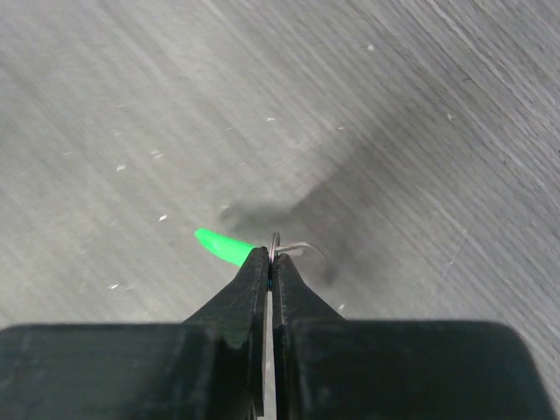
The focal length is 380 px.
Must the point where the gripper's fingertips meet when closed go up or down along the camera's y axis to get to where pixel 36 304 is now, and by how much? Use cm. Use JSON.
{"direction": "down", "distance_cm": 3.9}

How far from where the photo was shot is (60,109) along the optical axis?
199mm

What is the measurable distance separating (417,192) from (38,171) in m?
0.203

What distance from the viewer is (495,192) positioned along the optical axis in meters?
0.164

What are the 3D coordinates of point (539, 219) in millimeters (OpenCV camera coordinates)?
(112, 4, 162)

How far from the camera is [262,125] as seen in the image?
178 mm

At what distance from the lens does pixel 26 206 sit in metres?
0.218

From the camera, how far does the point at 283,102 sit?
6.85 inches

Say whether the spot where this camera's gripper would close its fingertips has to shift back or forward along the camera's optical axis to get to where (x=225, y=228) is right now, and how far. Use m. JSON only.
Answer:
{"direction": "forward", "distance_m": 0.046}

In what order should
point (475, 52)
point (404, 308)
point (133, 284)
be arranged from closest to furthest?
point (475, 52)
point (404, 308)
point (133, 284)

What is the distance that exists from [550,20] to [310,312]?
14.9 cm

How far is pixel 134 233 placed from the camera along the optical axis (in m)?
0.207

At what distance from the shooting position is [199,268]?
20.3cm

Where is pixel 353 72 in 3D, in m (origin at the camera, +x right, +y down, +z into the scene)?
(0.032, -0.060, 0.165)

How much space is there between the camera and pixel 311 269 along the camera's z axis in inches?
7.47

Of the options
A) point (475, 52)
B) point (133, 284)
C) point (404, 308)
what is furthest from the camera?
point (133, 284)

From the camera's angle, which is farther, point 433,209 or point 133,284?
point 133,284

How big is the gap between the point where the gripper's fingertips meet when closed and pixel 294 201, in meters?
0.043

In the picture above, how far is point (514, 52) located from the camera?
15.0cm

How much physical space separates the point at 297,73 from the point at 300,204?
0.060m

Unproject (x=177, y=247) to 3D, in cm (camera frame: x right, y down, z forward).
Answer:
(-5.5, 2.0, 20.3)

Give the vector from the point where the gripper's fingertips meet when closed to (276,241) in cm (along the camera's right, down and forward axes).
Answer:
(0.2, -0.4, 3.9)

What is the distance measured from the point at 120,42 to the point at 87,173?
2.78 inches

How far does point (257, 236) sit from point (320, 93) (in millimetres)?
75

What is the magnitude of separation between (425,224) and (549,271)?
57 millimetres

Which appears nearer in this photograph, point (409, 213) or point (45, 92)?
point (409, 213)

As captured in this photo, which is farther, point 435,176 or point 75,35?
point 75,35
